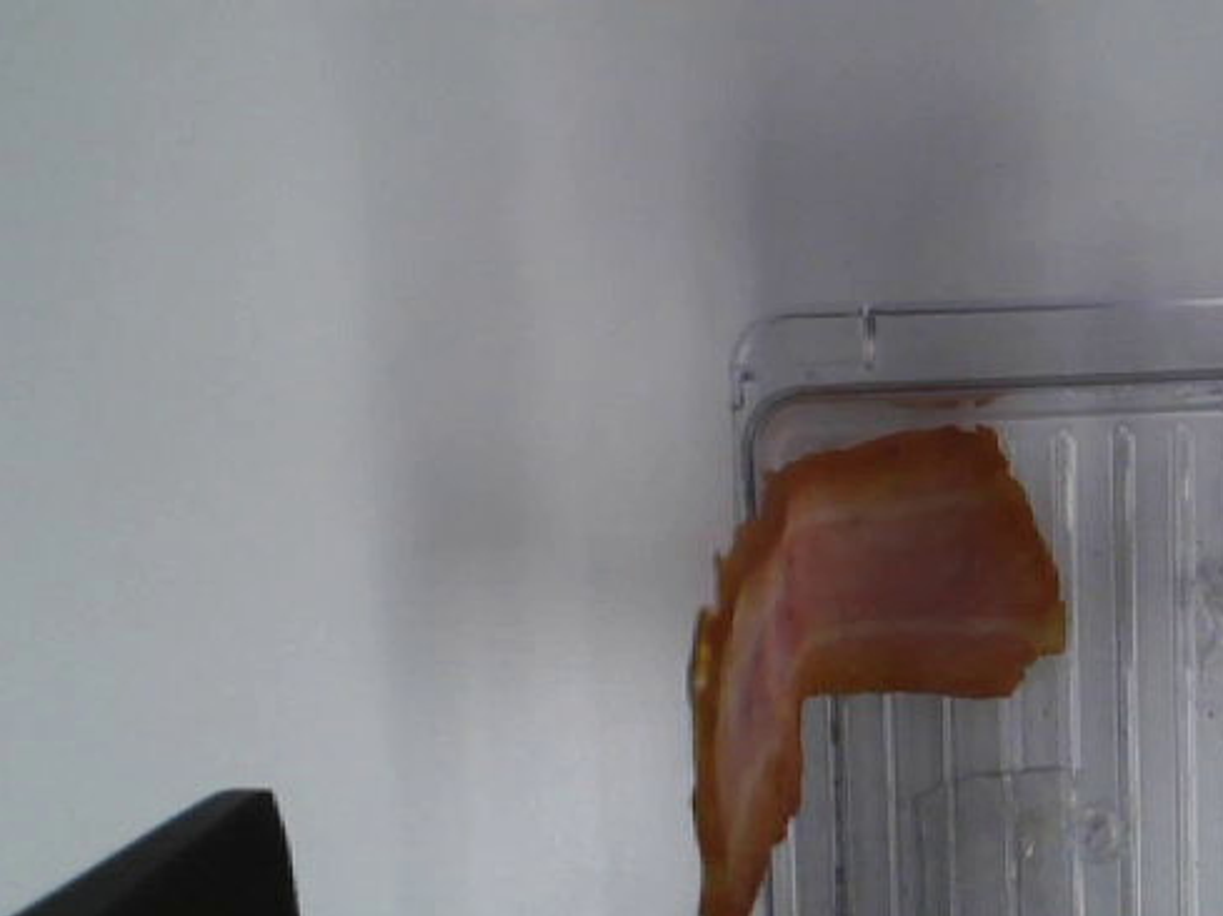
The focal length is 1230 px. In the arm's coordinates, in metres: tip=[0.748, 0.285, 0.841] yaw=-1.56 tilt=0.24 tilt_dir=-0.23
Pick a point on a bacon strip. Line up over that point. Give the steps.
Bacon strip: pixel (874, 586)
Where the gripper would land: (773, 788)
Error right in the image ≈ 0.024 m
Error up in the image ≈ 0.012 m
Image right, in the arm's axes = (cos(yaw), sin(yaw)) = (cos(-1.56), sin(-1.56)) = (0.011, -1.000)
Image up, in the arm's axes = (-sin(yaw), cos(yaw)) = (1.000, 0.011)
Move = error right × image right + error up × image up = 0.024 × (0.011, -1.000) + 0.012 × (1.000, 0.011) = (0.012, -0.024) m
New position = tip + move = (0.748, 0.285) + (0.012, -0.024) = (0.760, 0.261) m
Length of the move = √(0.012² + (-0.024)²) = 0.027 m
Already lined up (within 0.02 m)? 0.027 ≥ 0.02, so no
